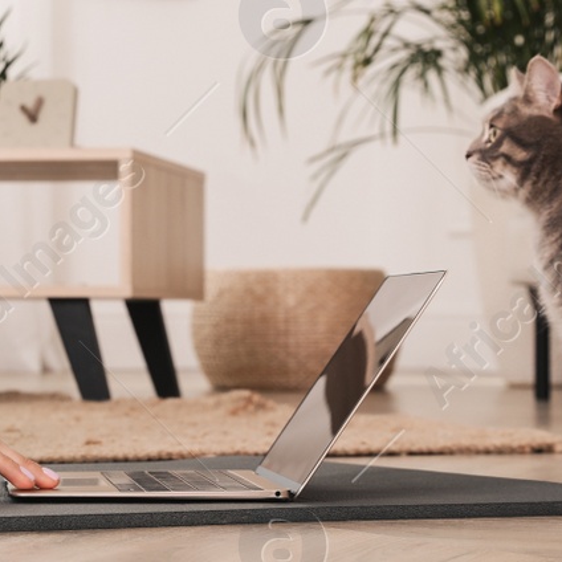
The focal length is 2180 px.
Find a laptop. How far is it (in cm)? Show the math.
Location: (301, 424)
Edges: (13, 497), (442, 276)
Size in the image = sqrt((442 - 13)**2 + (497 - 276)**2) = 483 px
Real size ~ 39.4 cm
Distance = focal length * real size / size in the image = 2180 * 39.4 / 483 = 177.8 cm
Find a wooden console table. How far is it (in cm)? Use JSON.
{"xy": [138, 218], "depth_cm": 349.4}
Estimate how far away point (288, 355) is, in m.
4.40
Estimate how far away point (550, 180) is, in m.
2.14
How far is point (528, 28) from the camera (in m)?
4.23
